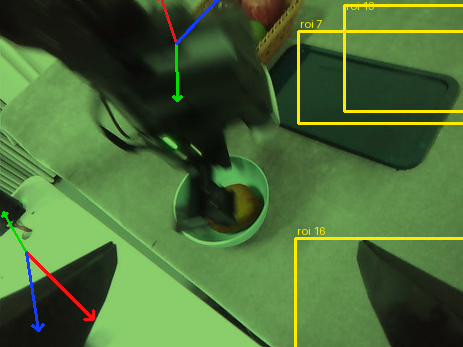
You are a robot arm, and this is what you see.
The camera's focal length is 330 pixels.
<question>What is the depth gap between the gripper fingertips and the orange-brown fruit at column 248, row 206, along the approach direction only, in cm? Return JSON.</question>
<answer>{"answer_cm": 24.4}</answer>
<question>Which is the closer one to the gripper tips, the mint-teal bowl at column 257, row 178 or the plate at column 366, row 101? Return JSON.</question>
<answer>{"answer": "mint-teal bowl"}</answer>
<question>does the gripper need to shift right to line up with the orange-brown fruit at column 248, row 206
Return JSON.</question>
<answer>{"answer": true}</answer>
